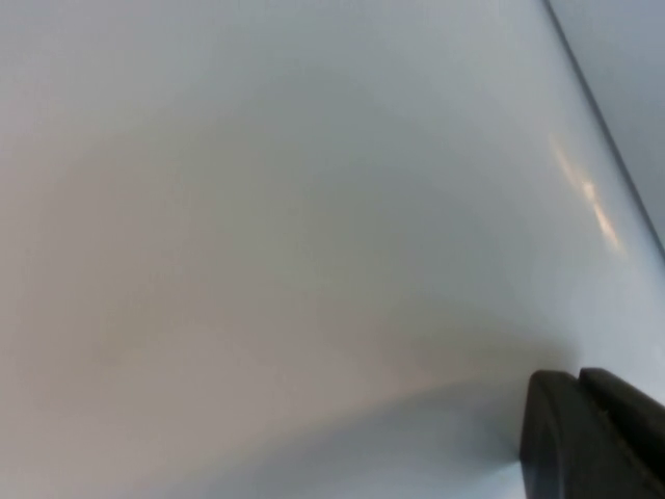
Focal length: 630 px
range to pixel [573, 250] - 13 centimeters
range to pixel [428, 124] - 12 centimeters
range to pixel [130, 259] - 11 centimeters
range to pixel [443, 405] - 12 centimeters
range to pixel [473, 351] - 12 centimeters
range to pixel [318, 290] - 12 centimeters
